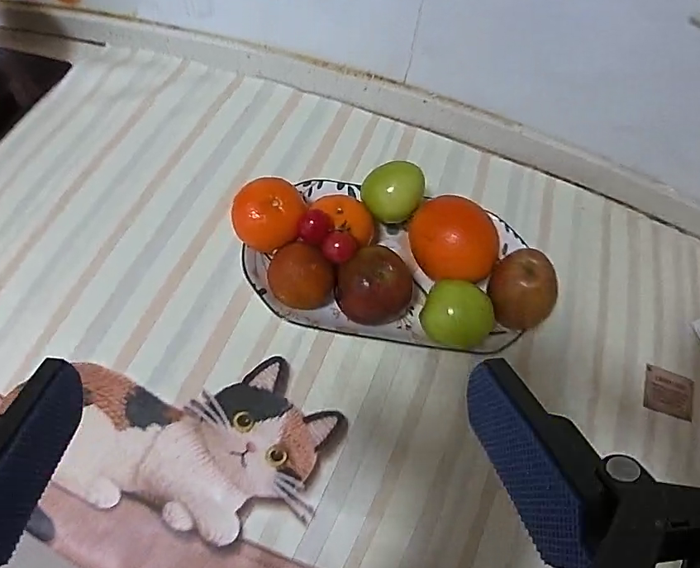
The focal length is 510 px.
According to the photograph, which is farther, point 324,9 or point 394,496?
point 324,9

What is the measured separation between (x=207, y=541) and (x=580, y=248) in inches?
18.35

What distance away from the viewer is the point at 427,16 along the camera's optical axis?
0.469 metres

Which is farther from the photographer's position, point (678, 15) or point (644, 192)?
point (644, 192)

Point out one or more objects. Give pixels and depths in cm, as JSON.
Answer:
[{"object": "striped cat mat", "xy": [137, 229], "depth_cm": 46.5}]

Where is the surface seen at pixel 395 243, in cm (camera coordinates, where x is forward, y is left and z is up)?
(48.8, -4.4, 3.9)

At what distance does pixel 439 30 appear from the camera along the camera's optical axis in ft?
1.578

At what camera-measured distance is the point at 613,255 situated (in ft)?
1.737

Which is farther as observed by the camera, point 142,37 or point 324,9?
point 142,37

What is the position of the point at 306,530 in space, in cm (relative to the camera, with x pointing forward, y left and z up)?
(35.7, 2.7, -19.0)

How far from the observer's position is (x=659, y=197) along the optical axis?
54.5 centimetres

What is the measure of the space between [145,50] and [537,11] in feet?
1.664

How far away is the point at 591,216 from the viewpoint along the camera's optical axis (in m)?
0.552

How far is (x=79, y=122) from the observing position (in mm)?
524

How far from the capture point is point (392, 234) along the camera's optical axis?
1.618 ft

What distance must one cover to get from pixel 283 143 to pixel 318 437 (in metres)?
0.320

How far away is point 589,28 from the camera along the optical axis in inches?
16.45

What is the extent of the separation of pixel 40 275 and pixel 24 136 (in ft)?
0.692
